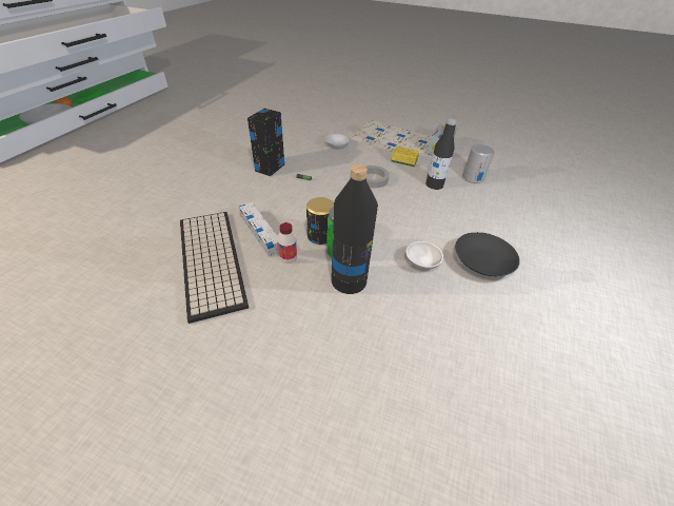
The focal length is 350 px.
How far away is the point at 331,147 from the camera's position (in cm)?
132.9

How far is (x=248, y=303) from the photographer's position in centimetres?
78.5

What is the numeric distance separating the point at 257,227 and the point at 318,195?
26.2cm

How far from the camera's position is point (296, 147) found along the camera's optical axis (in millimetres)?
1335

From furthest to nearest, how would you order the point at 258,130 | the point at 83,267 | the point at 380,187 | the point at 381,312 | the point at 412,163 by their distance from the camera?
the point at 412,163
the point at 380,187
the point at 258,130
the point at 83,267
the point at 381,312

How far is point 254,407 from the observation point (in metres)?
0.634

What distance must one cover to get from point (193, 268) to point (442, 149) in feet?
2.592

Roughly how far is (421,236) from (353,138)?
61.0 cm

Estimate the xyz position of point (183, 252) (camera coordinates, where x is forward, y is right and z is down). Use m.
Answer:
(0.889, -0.391, -0.001)

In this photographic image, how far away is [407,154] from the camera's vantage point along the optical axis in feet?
4.098

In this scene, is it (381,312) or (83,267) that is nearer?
(381,312)

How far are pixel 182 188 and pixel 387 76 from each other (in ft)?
4.543

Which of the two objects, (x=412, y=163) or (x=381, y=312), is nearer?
(x=381, y=312)

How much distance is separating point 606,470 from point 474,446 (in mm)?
214

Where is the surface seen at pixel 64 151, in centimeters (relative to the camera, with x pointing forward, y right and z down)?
(125.1, -97.6, -36.4)

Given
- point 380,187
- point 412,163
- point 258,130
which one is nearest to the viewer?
point 258,130

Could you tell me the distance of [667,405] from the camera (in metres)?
0.664

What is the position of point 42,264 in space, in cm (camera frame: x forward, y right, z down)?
(86.3, -72.8, 2.7)

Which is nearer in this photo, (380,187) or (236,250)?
(236,250)

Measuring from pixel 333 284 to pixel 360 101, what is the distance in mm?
1168

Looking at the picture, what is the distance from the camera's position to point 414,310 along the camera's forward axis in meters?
0.802

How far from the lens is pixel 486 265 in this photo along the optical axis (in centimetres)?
91.0

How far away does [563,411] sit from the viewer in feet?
2.128
